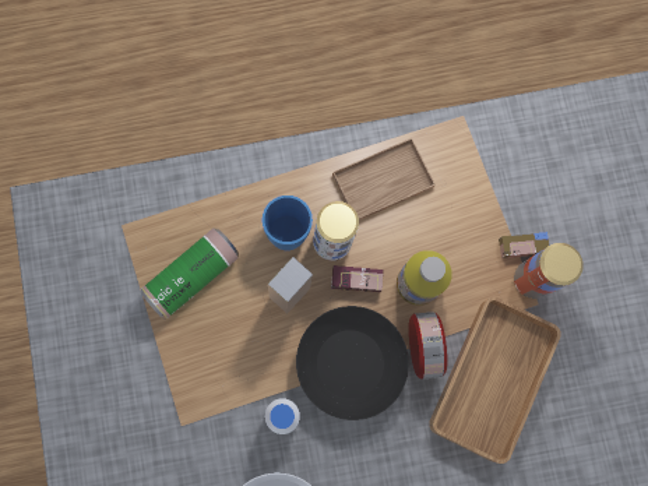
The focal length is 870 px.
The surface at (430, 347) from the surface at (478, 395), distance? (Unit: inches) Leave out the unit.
4.9
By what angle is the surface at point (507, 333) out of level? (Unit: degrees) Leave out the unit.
0
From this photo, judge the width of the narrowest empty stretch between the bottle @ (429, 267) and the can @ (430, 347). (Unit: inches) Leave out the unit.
0.6
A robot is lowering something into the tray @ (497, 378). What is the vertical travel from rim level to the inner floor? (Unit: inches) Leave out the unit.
1.1
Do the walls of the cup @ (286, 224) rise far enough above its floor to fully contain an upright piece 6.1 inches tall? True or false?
False.
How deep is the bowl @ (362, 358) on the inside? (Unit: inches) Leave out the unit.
1.4
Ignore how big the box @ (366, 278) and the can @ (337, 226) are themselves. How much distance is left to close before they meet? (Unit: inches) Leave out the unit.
0.4
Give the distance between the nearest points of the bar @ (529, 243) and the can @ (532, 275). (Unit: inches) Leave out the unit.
0.3
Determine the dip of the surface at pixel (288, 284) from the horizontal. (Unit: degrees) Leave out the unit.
1
